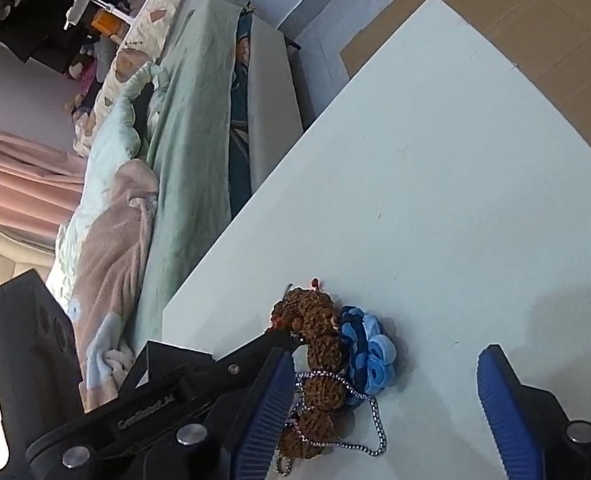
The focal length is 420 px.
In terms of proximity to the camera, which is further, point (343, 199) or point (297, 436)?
point (343, 199)

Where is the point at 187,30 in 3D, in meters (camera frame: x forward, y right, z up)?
(1.343, -0.424, 0.745)

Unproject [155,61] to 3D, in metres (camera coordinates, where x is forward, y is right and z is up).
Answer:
(1.673, -0.660, 0.779)

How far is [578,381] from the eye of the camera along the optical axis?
10.8 cm

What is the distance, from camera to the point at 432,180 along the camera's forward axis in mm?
193

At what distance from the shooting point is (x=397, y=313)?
0.19m

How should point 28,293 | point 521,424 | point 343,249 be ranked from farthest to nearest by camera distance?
point 343,249, point 28,293, point 521,424

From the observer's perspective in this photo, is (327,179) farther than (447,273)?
Yes

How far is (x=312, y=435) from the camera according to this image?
0.18m

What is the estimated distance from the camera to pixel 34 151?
6.188ft

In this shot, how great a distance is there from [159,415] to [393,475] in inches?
4.11

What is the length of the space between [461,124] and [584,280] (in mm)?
101

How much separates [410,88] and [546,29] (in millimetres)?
671

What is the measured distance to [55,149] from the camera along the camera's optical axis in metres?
1.97

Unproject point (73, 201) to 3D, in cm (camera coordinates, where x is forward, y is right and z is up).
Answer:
(213.7, -128.9, 21.8)

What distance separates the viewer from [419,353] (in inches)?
6.73

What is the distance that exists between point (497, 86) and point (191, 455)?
0.19 meters

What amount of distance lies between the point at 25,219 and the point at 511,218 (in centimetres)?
270.8

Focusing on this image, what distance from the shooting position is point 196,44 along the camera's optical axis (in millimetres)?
1070

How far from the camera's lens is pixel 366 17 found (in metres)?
1.25

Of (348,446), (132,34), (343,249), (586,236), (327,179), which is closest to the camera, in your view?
(586,236)

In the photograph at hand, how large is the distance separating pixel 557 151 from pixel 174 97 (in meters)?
0.98

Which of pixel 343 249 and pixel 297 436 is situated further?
pixel 343 249
